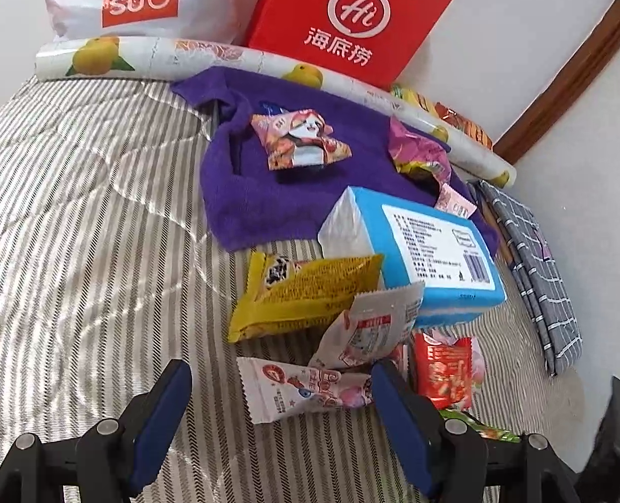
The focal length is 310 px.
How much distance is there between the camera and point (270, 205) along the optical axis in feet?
0.670

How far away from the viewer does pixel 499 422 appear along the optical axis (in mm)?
231

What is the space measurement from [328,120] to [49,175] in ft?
1.037

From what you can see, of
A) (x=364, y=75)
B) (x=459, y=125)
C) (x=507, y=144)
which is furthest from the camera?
(x=507, y=144)

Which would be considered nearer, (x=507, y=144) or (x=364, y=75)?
(x=364, y=75)

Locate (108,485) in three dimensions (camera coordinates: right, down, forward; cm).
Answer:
(-4.3, 5.0, 4.2)

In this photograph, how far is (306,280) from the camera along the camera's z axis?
16.4 cm

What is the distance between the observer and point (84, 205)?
175mm

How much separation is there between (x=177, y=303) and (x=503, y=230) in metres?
0.474

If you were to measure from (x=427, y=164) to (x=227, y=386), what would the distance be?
308 millimetres

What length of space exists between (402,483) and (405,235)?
171mm

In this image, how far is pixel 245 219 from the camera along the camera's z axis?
20.3 centimetres

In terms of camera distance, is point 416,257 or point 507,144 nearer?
point 416,257

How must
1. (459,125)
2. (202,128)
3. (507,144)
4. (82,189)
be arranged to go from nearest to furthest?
(82,189) → (202,128) → (459,125) → (507,144)

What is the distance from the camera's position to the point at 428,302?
18.9 centimetres

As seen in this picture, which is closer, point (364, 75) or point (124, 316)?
point (124, 316)

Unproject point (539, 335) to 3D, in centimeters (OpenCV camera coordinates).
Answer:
(34.3, 11.0, 35.2)

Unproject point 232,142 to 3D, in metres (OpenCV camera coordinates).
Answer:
(-0.063, -0.093, 0.243)

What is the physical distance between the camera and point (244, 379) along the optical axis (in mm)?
139

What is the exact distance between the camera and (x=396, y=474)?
6.40 inches

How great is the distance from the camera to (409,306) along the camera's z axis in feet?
0.534

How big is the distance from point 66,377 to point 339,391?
0.150m

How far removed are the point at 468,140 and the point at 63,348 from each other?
2.050ft
